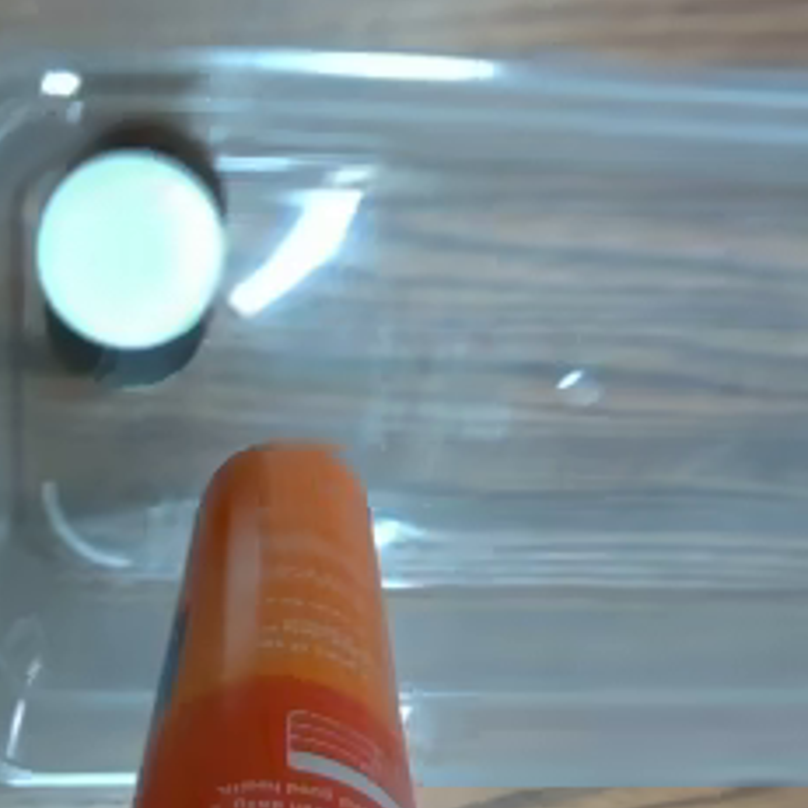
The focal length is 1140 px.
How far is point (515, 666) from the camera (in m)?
0.32
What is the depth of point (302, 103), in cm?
28.0
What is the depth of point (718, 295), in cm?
30.5
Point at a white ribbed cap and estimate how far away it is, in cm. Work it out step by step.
Pixel: (127, 222)
Endpoints: (129, 152), (129, 348)
Size in the image = 348 - 152 = 196 px
True size ~ 2.9 cm
Distance = focal length * true size / size in the image = 1140 * 2.9 / 196 = 16.9 cm
